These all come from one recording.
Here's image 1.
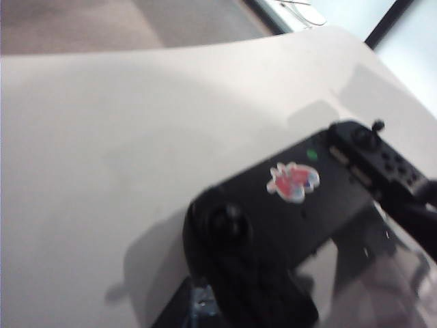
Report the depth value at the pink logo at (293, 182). Estimated at 25.4 cm.
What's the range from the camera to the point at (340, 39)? Maybe 49.0 cm.
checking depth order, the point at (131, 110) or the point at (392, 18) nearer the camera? The point at (131, 110) is closer to the camera.
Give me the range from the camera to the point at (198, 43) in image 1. Around 151.1 cm.
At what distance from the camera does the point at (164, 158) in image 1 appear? I'd say 26.1 cm.
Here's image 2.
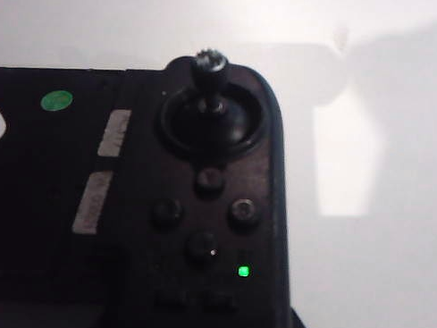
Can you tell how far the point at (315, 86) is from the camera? Somewhere near 17.1 cm.
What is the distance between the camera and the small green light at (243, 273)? Roughly 8.0 cm from the viewpoint.
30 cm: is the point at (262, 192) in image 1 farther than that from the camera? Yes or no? no
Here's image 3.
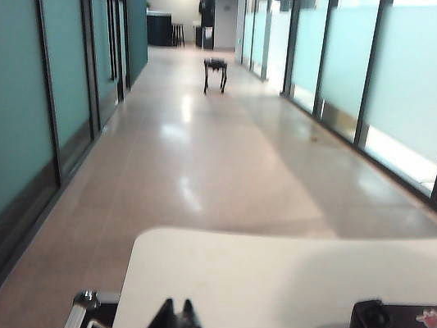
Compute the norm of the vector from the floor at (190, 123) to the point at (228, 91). About 178.7 cm.
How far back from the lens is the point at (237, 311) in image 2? 7.5 cm from the camera.
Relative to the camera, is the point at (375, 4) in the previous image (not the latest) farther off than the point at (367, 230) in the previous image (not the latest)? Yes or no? yes
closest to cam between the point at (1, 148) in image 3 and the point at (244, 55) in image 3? It's the point at (1, 148) in image 3.
